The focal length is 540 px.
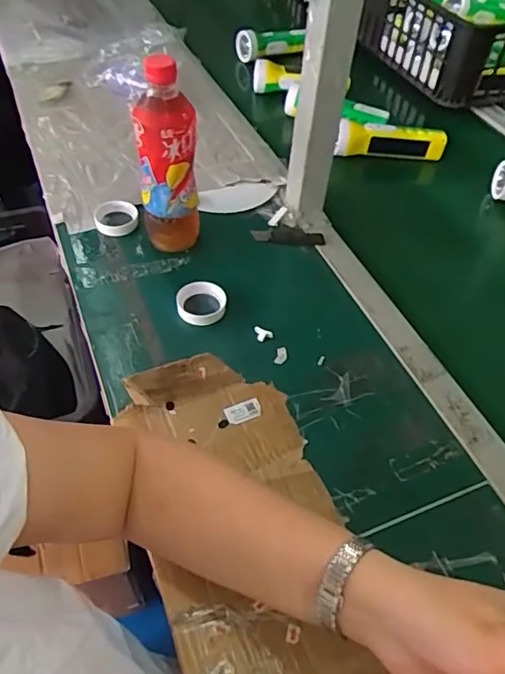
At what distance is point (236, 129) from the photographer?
869 mm

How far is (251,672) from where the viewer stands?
381 mm

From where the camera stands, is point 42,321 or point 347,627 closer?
point 347,627

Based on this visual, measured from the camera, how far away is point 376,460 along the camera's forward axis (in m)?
0.495

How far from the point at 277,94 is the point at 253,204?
1.142ft

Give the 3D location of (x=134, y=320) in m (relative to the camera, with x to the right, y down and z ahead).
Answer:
(-0.130, -0.018, 0.591)

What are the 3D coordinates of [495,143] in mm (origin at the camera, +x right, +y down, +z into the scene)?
(445, -355, 989)

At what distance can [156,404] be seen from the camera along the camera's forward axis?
1.698 feet

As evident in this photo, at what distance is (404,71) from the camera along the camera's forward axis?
103.6cm

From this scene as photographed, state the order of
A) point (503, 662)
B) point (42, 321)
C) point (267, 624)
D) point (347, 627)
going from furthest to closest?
point (42, 321) → point (267, 624) → point (347, 627) → point (503, 662)

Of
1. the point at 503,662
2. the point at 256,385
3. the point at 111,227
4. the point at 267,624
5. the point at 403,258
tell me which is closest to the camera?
the point at 503,662

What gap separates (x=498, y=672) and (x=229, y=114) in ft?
2.712

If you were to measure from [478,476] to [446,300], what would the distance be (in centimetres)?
53.6

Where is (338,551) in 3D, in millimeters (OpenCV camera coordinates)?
(48, 120, 302)

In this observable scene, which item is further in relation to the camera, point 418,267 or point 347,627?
point 418,267

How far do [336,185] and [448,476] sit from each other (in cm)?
53.0

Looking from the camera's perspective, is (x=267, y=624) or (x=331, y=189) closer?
(x=267, y=624)

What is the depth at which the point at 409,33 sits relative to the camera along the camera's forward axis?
3.298 ft

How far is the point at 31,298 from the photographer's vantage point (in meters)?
0.865

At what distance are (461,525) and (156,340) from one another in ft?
1.127

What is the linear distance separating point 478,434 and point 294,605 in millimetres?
288

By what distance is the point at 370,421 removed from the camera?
0.524m

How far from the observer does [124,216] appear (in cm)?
70.2
